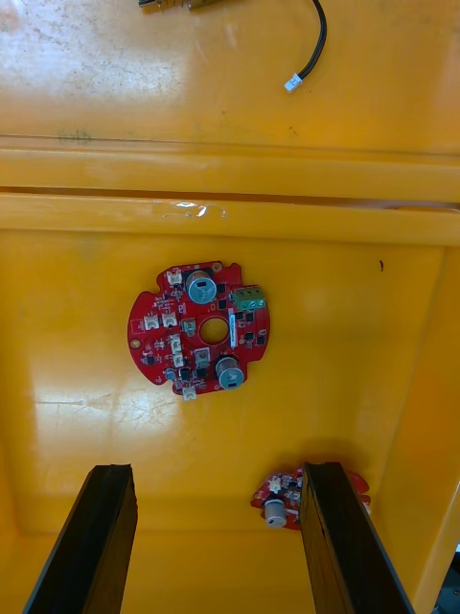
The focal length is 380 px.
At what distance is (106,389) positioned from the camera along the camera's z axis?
0.872 ft

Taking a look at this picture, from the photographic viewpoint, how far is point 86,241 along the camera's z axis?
0.740 ft

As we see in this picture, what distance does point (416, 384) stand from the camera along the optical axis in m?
0.27

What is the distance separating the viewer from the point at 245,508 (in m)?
0.32

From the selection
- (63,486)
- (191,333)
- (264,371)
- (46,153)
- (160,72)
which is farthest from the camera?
(63,486)

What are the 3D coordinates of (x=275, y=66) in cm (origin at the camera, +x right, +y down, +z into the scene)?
(2.9, -12.2, 19.7)

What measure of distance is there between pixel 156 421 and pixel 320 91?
0.784ft

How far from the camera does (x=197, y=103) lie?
0.20m

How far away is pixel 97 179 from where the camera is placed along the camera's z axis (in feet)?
0.50

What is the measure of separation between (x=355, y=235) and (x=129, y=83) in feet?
0.46

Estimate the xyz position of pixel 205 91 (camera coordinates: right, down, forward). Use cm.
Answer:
(-0.8, -11.0, 20.0)

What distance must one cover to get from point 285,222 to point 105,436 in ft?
0.70

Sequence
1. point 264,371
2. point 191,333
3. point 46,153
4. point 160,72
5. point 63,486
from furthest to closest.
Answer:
point 63,486 → point 264,371 → point 191,333 → point 160,72 → point 46,153

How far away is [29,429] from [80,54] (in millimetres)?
249

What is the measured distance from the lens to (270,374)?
267 mm

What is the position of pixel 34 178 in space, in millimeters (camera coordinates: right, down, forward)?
(-76, -48, 152)

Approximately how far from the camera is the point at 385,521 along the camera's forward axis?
0.30 meters

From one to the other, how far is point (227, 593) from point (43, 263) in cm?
28.2

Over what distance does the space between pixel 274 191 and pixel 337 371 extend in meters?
0.16

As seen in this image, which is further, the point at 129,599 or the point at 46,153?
the point at 129,599

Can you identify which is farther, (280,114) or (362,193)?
(280,114)

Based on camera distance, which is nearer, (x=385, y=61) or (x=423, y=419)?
(x=385, y=61)

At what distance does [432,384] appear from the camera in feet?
0.82
